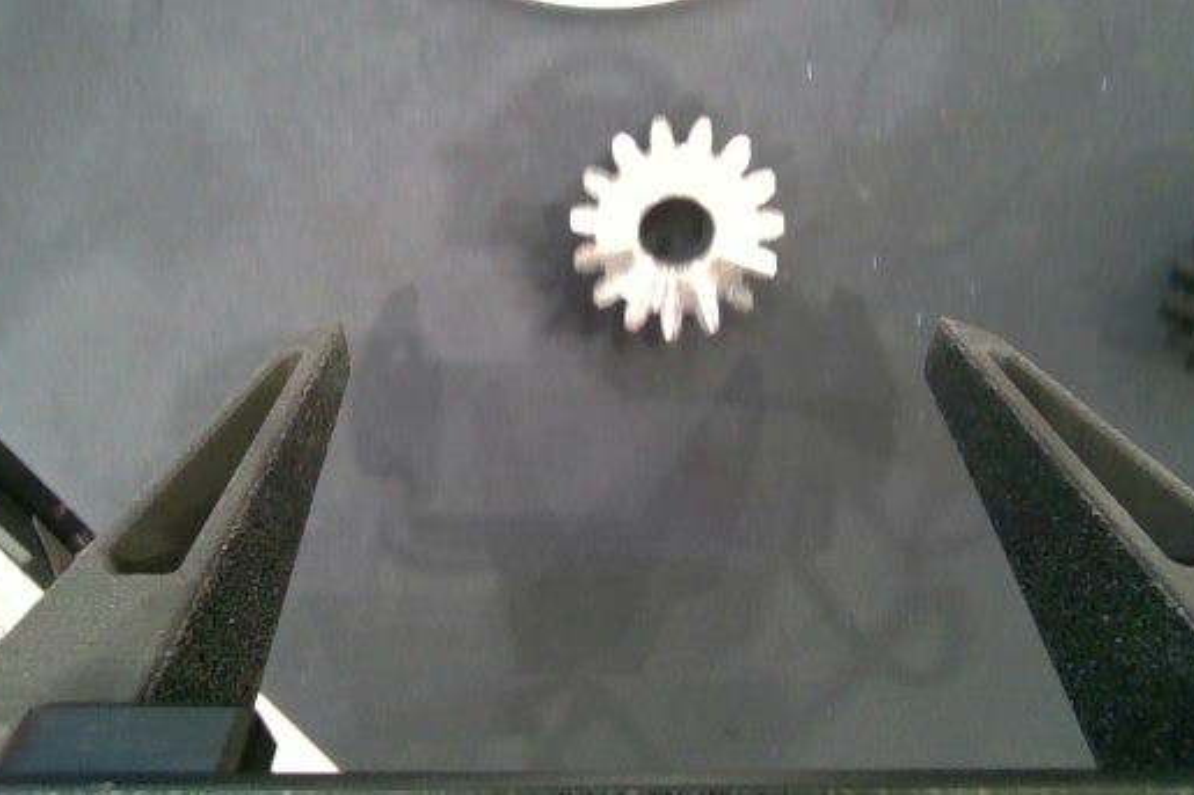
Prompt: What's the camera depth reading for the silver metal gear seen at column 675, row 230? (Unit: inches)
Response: 6.6 inches

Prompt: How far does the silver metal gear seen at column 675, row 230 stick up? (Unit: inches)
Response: 1.0 inches

